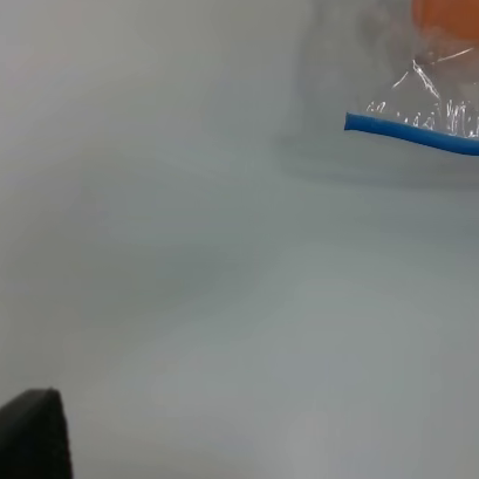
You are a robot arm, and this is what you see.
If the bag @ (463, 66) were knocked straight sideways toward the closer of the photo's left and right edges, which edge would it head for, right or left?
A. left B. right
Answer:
B. right
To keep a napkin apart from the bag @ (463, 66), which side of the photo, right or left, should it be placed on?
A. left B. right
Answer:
A. left
